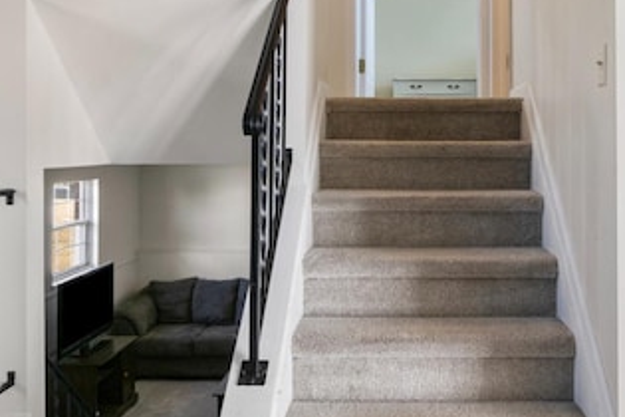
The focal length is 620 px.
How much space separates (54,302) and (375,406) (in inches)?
146

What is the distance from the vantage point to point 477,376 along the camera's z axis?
6.53 ft

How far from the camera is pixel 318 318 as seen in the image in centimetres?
228

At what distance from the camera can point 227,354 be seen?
5.93 meters

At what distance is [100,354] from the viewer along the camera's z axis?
5430mm

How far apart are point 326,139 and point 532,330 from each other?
55.3 inches

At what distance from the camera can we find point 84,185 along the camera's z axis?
5.97 m

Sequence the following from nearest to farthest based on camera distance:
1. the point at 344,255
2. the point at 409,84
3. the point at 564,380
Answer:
the point at 564,380, the point at 344,255, the point at 409,84

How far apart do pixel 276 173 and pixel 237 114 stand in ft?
3.70

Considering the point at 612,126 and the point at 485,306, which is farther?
the point at 485,306

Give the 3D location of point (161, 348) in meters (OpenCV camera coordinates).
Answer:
(-1.32, 1.25, 6.06)

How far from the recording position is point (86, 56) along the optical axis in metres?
2.98

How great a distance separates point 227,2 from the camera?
8.71 ft

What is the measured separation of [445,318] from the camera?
222 centimetres

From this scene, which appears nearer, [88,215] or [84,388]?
[84,388]

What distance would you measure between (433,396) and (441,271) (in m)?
0.44

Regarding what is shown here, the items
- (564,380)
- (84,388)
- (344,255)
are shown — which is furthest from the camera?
(84,388)

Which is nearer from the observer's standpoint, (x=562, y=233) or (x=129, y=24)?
(x=562, y=233)

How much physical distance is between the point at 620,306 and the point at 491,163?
1155mm

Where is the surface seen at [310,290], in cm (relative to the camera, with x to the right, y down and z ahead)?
(1, 29, 230)

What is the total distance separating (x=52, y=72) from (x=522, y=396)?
242cm

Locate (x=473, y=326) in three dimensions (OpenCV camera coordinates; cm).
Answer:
(56, 41, 212)

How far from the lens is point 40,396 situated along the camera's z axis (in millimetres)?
2895
